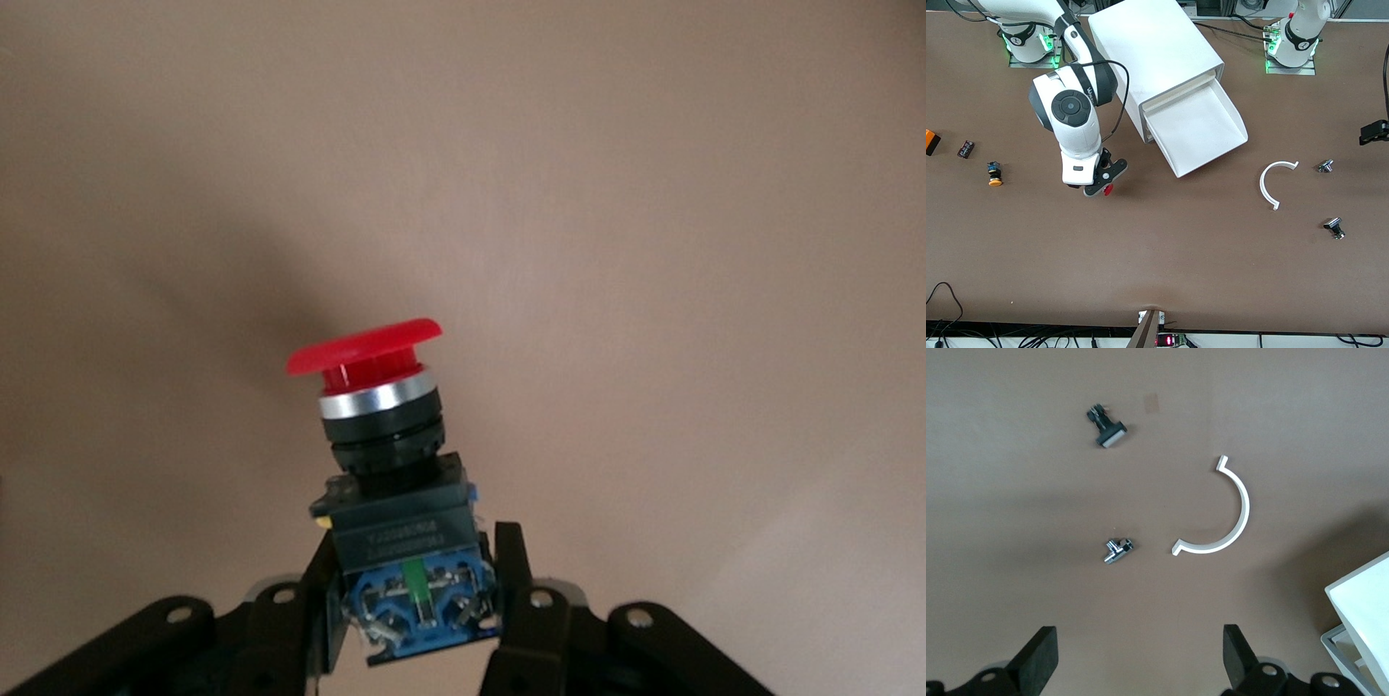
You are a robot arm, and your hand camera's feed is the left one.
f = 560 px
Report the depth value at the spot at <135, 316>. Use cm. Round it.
31

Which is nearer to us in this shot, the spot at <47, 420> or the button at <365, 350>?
button at <365, 350>

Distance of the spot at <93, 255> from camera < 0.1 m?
no

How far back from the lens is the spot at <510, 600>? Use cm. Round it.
12

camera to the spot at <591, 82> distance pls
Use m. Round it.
0.32

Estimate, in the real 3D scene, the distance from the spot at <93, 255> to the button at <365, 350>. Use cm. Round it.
26

